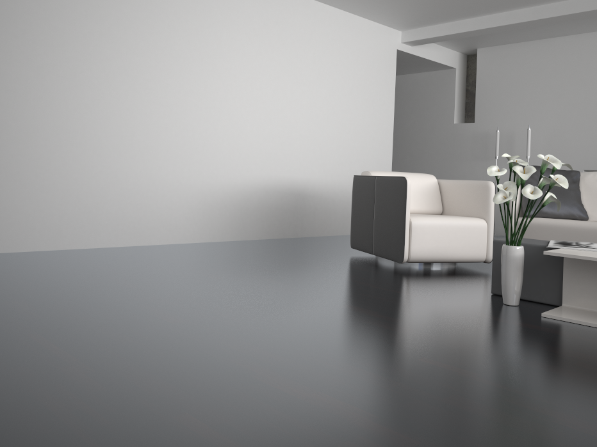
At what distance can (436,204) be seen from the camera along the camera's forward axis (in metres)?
4.70

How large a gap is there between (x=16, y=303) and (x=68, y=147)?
1.89 meters

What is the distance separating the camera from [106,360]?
1854 mm

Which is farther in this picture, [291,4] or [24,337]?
[291,4]

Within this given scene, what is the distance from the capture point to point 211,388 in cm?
167

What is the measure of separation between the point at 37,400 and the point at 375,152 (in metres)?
5.51

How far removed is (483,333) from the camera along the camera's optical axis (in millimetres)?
2437

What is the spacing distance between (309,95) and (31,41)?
2.80 m

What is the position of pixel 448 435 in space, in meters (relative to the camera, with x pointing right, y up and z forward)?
(0.37, -0.51, 1.45)

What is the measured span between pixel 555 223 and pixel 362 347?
9.84 ft

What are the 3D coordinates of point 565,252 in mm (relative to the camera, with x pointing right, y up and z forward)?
(1291, -136, 2784)

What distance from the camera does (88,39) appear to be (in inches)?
162

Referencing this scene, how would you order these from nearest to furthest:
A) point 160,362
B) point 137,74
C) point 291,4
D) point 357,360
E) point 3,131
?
point 160,362, point 357,360, point 3,131, point 137,74, point 291,4

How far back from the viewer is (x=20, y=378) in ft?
5.46

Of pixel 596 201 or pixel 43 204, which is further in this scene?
pixel 596 201

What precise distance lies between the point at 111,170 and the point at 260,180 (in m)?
1.53

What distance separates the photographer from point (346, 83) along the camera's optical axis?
619 cm

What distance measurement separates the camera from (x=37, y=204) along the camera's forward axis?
158 inches

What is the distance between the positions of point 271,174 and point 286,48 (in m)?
1.28

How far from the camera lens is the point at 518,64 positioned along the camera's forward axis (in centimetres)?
713

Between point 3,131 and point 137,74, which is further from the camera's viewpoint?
point 137,74

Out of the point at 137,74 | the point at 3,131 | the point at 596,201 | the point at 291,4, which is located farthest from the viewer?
the point at 291,4

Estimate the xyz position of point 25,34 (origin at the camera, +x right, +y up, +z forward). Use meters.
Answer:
(-1.91, 1.32, 3.81)
